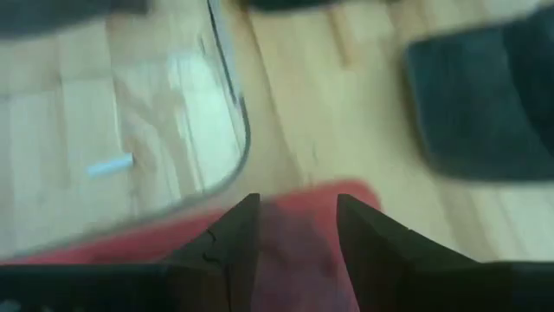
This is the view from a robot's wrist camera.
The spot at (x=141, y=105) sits 25 centimeters from the camera.
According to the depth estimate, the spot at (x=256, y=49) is 27 centimeters from the camera.
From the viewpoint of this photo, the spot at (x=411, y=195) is 24 centimeters away.
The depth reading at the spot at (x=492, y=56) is 22 centimeters.
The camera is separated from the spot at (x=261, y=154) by 25 centimeters.
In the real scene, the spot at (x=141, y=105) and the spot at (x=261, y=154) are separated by 12 centimeters, point to point.
